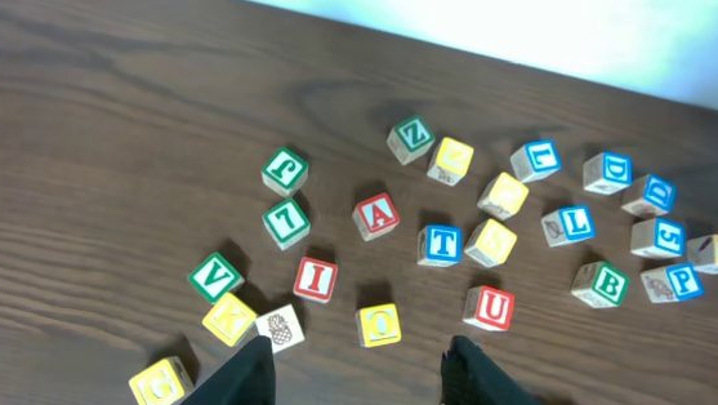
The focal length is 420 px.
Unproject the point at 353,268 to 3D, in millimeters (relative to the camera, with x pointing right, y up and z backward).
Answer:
(-5, -59, -372)

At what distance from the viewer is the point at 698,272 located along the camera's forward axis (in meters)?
0.42

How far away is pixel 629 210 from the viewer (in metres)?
0.42

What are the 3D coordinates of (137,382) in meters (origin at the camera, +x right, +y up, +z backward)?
(-0.160, -0.130, -0.296)

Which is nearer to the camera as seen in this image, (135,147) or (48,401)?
(48,401)

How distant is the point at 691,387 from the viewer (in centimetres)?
38.3

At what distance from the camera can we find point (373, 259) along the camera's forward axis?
0.38 m

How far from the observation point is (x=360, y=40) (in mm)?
443

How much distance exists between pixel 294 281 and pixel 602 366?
29.0cm

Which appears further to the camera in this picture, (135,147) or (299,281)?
(135,147)

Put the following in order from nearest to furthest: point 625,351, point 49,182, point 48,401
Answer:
point 48,401, point 49,182, point 625,351

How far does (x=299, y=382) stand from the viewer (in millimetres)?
338

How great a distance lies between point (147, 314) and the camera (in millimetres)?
338

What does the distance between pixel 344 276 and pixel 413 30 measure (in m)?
0.27

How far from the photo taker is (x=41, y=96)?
37.9 cm

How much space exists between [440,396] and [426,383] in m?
0.02

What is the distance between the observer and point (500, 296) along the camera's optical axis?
35.2cm

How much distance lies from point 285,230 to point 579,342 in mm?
286

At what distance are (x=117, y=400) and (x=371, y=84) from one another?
0.36 m

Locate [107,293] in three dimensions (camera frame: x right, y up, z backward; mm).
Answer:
(-206, -75, -338)

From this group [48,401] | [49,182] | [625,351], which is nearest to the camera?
[48,401]

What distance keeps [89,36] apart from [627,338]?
58.7 centimetres

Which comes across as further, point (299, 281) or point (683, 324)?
point (683, 324)
